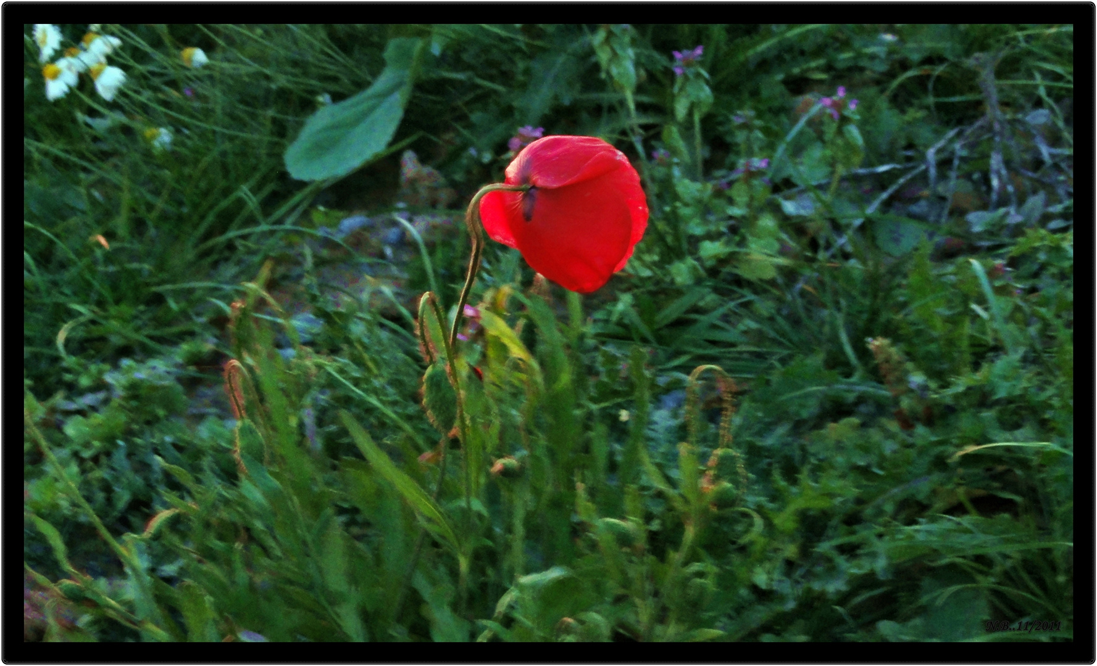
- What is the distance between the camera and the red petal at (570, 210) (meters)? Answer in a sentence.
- Along the camera's viewing axis, the red petal at (570, 210) is 0.504 m out.
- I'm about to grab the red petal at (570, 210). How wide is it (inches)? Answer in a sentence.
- To fit around the red petal at (570, 210), the fingers should spread 2.2 in.
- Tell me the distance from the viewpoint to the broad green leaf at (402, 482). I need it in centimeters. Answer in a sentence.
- The depth of the broad green leaf at (402, 482) is 52.9 cm.
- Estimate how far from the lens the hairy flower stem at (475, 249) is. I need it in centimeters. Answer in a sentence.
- Measured from the camera, the hairy flower stem at (475, 249) is 48.9 cm away.
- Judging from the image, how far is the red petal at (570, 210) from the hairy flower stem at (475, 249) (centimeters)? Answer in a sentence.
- Measured in 3D, the distance from the red petal at (570, 210) to the hairy flower stem at (475, 249) is 3.9 cm.
